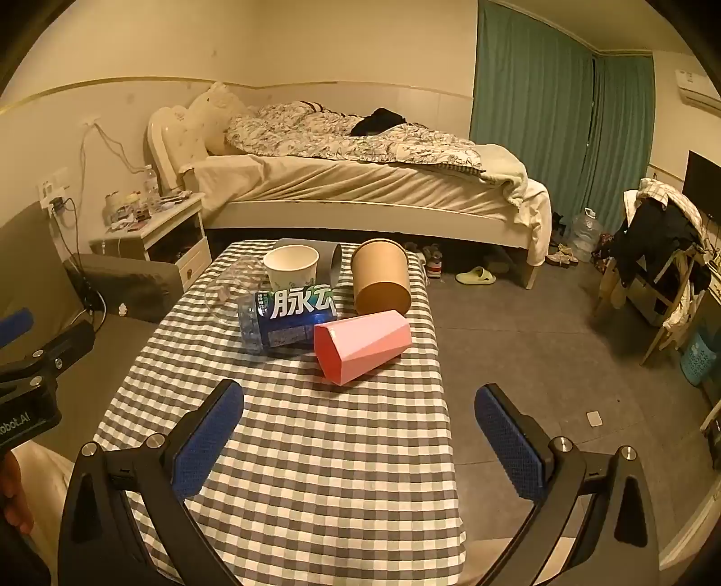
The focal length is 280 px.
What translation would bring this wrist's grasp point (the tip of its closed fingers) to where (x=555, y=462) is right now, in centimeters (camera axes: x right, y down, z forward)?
(5.5, 0.9, -7.4)

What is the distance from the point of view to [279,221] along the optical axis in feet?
4.20

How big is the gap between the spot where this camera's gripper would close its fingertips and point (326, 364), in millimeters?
168

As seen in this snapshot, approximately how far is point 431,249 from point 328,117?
118.6 cm

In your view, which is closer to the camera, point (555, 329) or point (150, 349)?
point (150, 349)

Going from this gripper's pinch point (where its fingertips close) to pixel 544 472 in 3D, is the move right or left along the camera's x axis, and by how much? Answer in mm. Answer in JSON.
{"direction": "right", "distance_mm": 50}

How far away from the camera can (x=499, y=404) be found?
0.275 feet

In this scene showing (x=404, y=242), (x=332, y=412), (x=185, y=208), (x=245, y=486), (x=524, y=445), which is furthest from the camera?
(x=404, y=242)

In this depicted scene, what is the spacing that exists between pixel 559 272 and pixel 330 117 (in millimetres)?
2020

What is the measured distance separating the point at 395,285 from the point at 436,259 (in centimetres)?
117.5

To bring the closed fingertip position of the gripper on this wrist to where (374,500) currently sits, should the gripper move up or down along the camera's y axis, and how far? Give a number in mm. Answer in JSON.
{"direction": "down", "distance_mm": 133}

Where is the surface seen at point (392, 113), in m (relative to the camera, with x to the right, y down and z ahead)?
(0.224, -1.292, 1.575)

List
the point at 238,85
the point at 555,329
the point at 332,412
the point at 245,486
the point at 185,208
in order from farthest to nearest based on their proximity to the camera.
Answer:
the point at 238,85 > the point at 555,329 > the point at 185,208 > the point at 332,412 > the point at 245,486

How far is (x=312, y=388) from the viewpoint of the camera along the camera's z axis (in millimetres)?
290

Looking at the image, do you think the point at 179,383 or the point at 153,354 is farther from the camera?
the point at 153,354

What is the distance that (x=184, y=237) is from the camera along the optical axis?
121.0 cm

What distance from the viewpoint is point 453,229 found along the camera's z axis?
1.27m

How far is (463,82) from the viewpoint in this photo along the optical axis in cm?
192.0

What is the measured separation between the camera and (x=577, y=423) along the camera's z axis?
0.74m

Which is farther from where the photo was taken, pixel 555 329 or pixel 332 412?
pixel 555 329

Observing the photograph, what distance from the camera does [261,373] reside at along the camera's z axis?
0.985 ft

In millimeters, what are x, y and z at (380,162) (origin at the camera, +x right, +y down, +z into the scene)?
(95, -643, 1163)

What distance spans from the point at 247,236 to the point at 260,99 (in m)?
1.72

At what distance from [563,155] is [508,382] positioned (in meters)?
2.94

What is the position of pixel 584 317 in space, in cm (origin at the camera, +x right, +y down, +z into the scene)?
(135.9, 8.6, 127.0)

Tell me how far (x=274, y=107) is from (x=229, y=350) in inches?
76.61

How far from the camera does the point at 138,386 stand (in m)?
0.26
